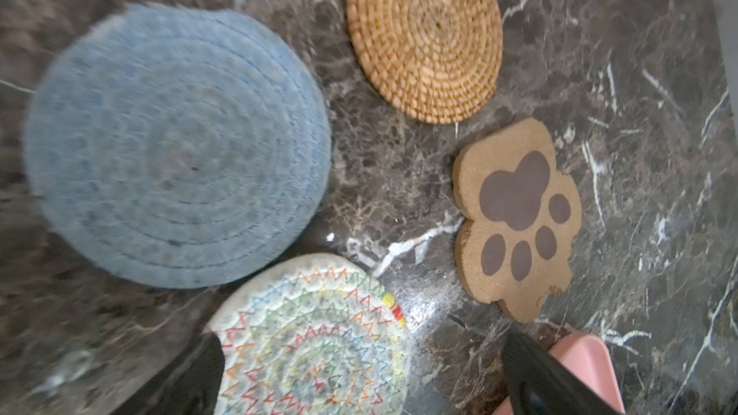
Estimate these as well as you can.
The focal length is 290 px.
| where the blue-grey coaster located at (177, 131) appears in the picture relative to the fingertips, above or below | Above. |
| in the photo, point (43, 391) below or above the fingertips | Below. |
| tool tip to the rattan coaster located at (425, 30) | 15.3 cm. |
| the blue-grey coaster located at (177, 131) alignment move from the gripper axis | Left by 7.3 cm and up by 5.6 cm. |
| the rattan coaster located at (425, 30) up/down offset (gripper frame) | Up by 9.0 cm. |
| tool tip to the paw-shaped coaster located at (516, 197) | 14.2 cm. |
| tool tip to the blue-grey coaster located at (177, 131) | 10.3 cm. |
